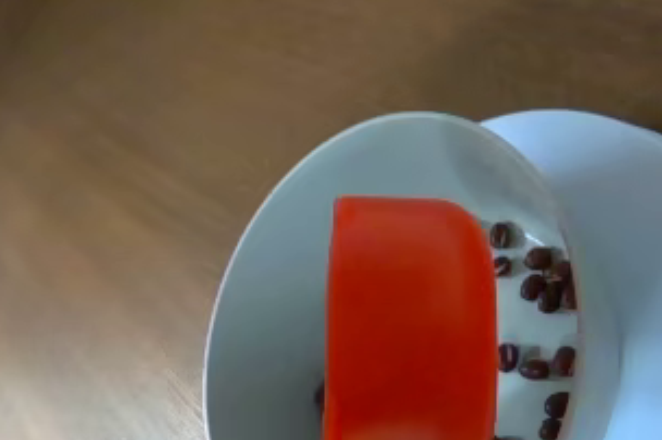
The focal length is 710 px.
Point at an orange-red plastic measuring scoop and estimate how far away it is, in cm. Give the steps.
Pixel: (412, 286)
Endpoints: (326, 373), (496, 380)
Size in the image = √((496 - 326)² + (380 - 373)²) = 170 px
Real size ≈ 2.6 cm
Distance from the camera = focal length × real size / size in the image = 710 × 2.6 / 170 = 10.9 cm
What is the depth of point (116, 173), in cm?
47.5
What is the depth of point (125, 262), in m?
0.443
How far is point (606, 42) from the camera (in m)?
0.242
